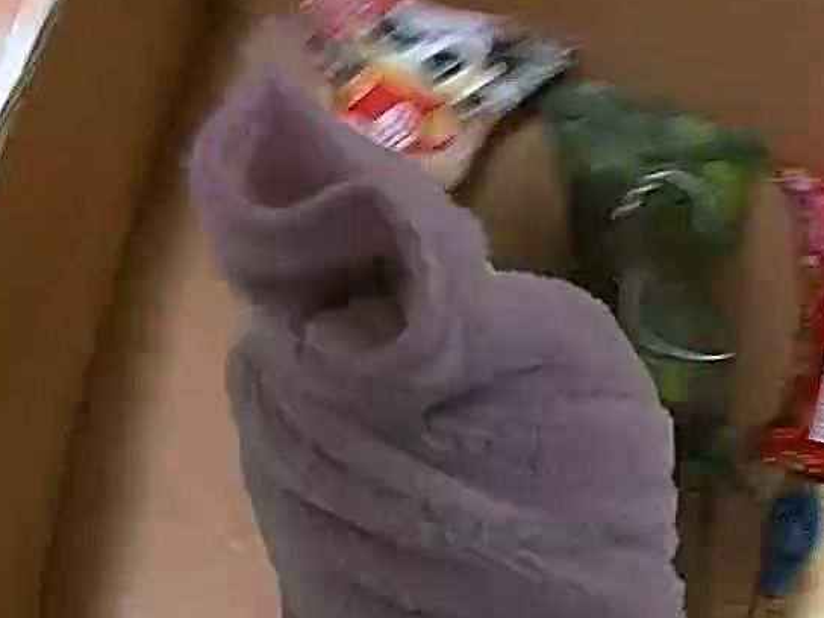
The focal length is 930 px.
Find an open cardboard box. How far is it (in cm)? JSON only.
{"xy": [108, 159], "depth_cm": 22.5}
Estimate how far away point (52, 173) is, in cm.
19.1
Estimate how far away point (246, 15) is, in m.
0.281
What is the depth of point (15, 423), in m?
0.198
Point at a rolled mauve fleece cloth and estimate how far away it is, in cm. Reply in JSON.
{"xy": [441, 464], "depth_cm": 8.2}
